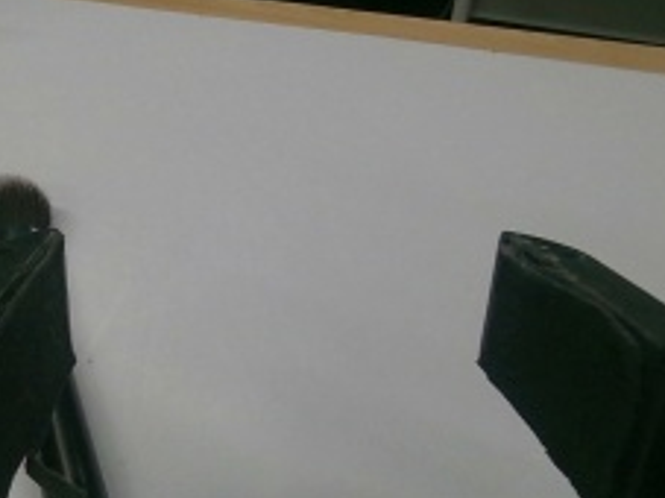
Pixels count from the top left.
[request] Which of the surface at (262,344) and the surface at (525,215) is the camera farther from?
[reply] The surface at (525,215) sits farther back.
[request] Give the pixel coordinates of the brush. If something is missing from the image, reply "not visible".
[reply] (74,484)
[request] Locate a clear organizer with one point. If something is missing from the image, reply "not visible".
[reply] not visible
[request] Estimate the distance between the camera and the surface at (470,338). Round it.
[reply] I'd estimate 22 centimeters.
